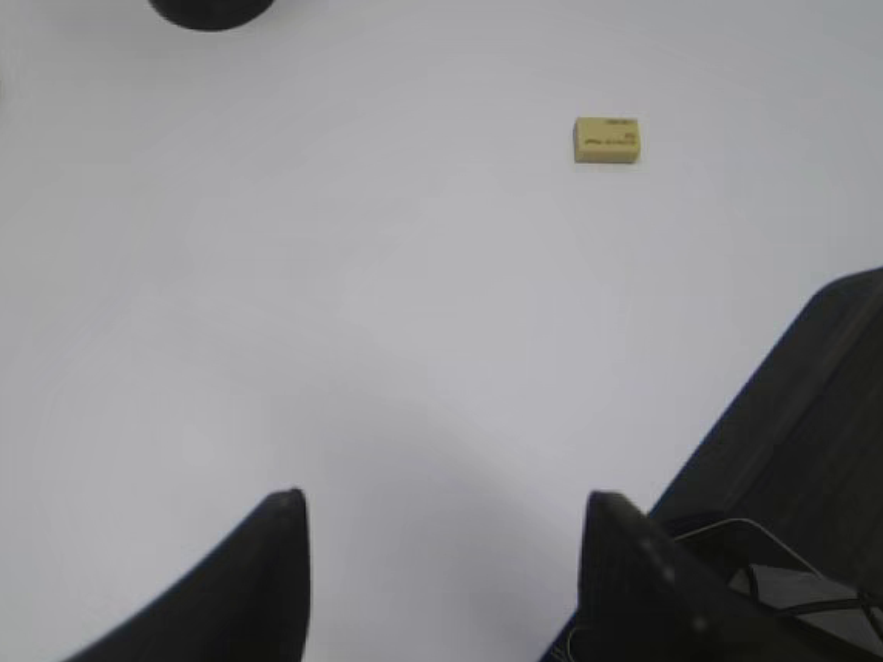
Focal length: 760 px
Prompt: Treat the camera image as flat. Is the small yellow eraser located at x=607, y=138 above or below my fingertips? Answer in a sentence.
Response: The small yellow eraser located at x=607, y=138 appears above the fingertips in the camera image.

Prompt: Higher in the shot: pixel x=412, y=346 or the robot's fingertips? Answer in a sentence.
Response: Pixel x=412, y=346 is higher in the shot.

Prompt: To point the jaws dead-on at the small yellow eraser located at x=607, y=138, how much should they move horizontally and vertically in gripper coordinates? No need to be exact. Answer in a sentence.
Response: The in-plane displacement from the gripper axis to the small yellow eraser located at x=607, y=138 amounts to 9 centimeters right and 4 centimeters up.

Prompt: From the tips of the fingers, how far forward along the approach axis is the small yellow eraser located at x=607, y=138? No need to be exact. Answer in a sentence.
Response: The fingertips would come level with the small yellow eraser located at x=607, y=138 after a forward move of 30 centimeters.

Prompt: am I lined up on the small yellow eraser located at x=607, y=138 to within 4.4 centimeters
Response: No

